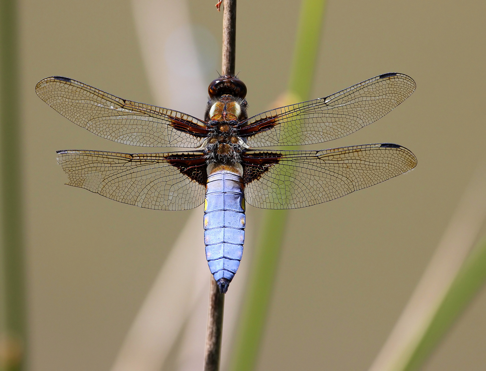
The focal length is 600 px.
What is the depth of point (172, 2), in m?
0.15
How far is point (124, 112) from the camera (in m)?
0.12
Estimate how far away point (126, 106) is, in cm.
11.8
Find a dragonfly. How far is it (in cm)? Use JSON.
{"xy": [230, 154], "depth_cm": 11.5}
